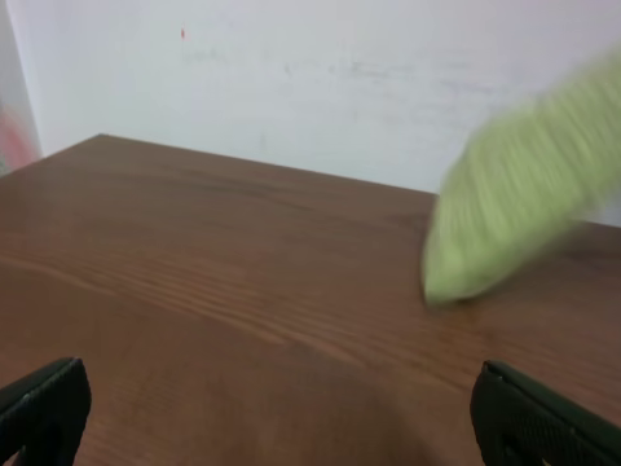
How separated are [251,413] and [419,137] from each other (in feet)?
1.53

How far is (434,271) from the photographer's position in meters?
0.38

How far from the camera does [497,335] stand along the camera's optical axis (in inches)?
14.46

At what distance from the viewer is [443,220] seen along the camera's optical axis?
390mm

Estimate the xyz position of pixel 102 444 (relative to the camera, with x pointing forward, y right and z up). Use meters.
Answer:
(0.247, -0.128, -0.130)

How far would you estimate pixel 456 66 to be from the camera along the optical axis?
1.850 ft

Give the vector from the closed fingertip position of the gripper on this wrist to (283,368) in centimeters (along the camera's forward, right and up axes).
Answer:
(21.9, -1.2, -6.7)

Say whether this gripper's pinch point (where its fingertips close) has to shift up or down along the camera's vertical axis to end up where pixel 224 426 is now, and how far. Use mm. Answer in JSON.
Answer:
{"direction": "down", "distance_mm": 92}

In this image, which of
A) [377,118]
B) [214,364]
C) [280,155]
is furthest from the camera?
[280,155]

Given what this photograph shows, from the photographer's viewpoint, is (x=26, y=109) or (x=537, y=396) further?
(x=26, y=109)

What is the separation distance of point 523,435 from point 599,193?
0.31 m

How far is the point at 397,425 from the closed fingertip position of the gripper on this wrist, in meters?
0.22

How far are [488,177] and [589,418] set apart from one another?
1.039 feet

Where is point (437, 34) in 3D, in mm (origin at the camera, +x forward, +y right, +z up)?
(553, 162, 256)

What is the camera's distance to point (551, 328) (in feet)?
1.26

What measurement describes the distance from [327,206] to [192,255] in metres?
0.20

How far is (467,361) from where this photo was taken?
1.112 ft

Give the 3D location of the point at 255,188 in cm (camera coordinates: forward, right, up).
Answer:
(57.4, -7.7, 6.1)

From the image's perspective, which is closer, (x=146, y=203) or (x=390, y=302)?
(x=390, y=302)

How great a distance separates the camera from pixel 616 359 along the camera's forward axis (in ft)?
1.17

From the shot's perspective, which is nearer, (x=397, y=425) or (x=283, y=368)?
(x=397, y=425)

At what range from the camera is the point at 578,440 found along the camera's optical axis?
0.217 ft

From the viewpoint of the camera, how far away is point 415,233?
50.6 centimetres

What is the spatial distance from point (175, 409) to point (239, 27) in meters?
0.54

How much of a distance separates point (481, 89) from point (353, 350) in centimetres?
41.1

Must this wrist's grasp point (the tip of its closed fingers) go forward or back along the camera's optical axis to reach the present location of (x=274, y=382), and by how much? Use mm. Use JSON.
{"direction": "forward", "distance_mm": 207}

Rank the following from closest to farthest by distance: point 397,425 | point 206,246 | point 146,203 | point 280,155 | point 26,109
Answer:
point 397,425 → point 206,246 → point 146,203 → point 280,155 → point 26,109
